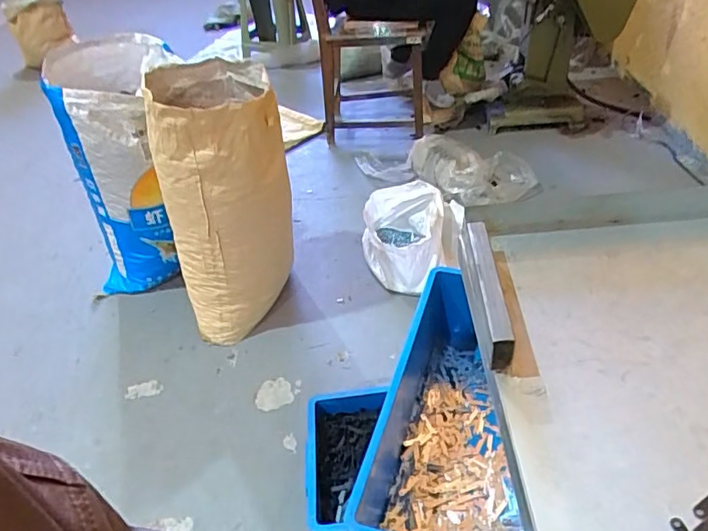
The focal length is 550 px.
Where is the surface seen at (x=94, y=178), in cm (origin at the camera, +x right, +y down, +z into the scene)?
(-72.9, -24.4, 159.0)

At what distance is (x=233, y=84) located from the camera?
1557 mm

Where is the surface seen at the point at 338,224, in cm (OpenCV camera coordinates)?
(-6.0, -15.8, 213.0)

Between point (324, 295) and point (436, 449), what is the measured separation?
0.829m

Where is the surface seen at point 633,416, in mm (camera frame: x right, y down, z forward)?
(225, 122, 429)

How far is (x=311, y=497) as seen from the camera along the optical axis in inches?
41.55

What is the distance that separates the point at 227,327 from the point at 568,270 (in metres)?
1.208

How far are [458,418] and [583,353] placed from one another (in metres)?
0.690

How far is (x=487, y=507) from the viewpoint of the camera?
97.8 centimetres

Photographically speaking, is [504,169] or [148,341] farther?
[504,169]

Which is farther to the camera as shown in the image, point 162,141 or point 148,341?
point 148,341

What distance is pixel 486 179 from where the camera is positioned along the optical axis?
2.225 m

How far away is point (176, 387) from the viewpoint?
1.661m

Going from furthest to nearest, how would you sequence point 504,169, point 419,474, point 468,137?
point 468,137, point 504,169, point 419,474

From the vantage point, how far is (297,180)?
2.378m

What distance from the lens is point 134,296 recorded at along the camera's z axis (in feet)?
6.198

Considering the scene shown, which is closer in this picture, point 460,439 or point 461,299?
point 460,439

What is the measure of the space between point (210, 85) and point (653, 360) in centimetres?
139.8

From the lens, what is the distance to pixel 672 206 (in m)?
0.623

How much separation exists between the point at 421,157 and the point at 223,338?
1.217 meters

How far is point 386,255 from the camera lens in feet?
5.787

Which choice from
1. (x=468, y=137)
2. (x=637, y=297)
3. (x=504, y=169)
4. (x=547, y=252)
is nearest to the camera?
(x=637, y=297)

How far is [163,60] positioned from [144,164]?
13.50 inches
